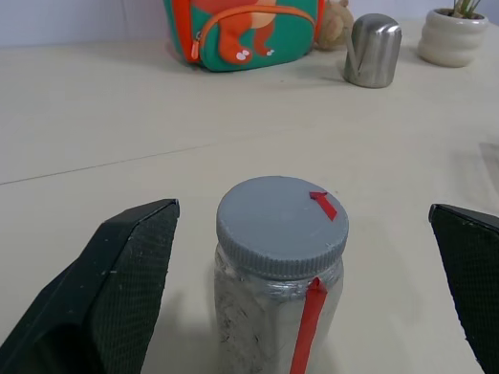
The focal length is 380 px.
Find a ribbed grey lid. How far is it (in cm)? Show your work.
Location: (275, 232)
Endpoints: (216, 227), (348, 227)
Apparent span = 348 - 216 = 132 px
Real span ~ 4.3 cm
Depth = focal length * real span / apparent span = 380 * 4.3 / 132 = 12.4 cm
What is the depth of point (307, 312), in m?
0.124
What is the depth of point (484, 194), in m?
0.322
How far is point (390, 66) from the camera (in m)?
0.514
